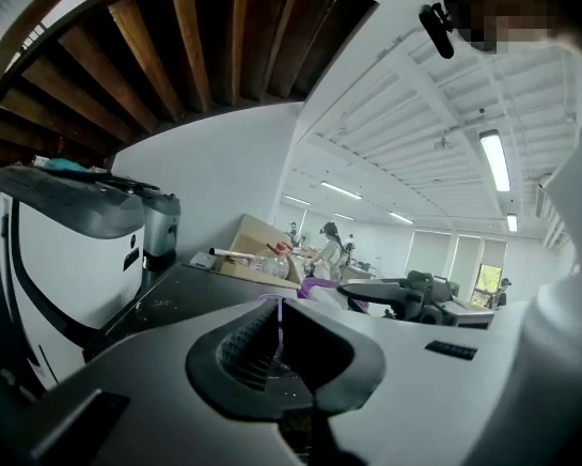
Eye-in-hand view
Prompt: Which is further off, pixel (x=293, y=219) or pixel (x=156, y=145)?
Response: pixel (x=293, y=219)

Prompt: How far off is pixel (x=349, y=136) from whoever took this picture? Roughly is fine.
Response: 2.1 m

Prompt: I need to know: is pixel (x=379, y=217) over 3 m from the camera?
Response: yes

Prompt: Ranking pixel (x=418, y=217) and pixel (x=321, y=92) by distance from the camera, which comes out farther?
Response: pixel (x=418, y=217)

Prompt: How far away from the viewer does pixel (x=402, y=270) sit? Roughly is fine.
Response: 4.6 m

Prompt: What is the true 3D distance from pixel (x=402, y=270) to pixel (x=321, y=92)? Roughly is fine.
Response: 5.3 m

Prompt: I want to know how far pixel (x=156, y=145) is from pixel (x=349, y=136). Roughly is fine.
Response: 2.5 m

